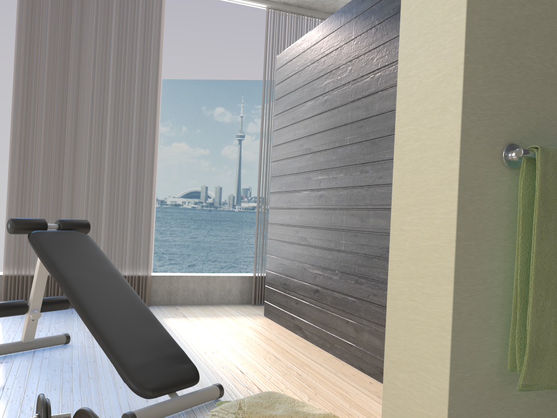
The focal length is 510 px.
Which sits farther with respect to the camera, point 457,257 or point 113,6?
point 113,6

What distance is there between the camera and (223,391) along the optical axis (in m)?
2.25

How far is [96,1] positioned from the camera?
164 inches

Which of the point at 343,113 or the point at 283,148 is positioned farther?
the point at 283,148

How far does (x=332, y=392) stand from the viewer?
2.43m

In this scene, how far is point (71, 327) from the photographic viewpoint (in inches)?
136

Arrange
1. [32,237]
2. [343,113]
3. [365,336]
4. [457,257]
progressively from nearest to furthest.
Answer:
1. [457,257]
2. [32,237]
3. [365,336]
4. [343,113]

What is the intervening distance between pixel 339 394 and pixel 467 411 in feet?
5.20

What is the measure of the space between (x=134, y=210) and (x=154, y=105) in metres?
0.91

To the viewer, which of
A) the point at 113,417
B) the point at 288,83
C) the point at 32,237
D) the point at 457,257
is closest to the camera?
the point at 457,257

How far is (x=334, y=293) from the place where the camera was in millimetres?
3120

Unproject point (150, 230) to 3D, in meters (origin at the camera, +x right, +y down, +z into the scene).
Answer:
(-1.08, 0.18, 4.31)

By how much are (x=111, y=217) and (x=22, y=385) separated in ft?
6.67

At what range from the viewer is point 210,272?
34.2 metres

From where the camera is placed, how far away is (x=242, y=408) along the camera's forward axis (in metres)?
1.66

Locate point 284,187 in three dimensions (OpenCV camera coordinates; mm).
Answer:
(44, -162, 3937)

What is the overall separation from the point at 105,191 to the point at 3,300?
1128 mm

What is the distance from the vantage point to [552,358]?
90 centimetres

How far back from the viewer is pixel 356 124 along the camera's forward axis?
117 inches

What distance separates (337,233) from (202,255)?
3185 centimetres

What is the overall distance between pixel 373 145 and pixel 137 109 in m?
2.30

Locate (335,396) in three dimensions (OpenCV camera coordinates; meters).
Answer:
(0.26, 0.87, 2.38)

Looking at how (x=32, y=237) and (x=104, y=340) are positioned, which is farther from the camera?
(x=32, y=237)
